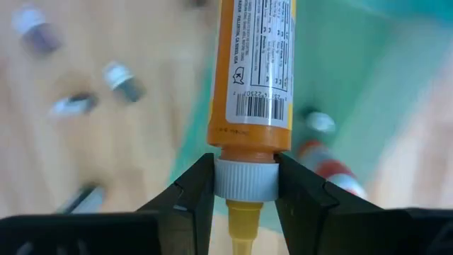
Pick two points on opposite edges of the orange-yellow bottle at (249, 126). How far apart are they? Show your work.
Real span ≈ 3.3 cm
Endpoints: (209, 124), (290, 128)
Span in the image = √((290 − 209)² + (128 − 124)²) = 81 px
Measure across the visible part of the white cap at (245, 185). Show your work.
Real span ≈ 1.4 cm
Endpoints: (245, 201), (247, 163)
Span in the image = √((247 − 245)² + (201 − 163)²) = 38 px
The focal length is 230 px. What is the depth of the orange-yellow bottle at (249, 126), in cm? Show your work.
Depth = focal length × real span / span in the image = 230 × 3.3 / 81 = 9.4 cm
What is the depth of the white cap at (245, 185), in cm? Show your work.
Depth = focal length × real span / span in the image = 230 × 1.4 / 38 = 8.5 cm
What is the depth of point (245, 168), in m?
0.087
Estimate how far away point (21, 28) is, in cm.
25.3
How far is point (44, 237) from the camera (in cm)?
3.6
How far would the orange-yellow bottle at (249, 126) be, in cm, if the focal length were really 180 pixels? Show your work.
Depth = focal length × real span / span in the image = 180 × 3.3 / 81 = 7.3 cm
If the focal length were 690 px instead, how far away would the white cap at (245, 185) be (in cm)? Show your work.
Depth = focal length × real span / span in the image = 690 × 1.4 / 38 = 25.4 cm
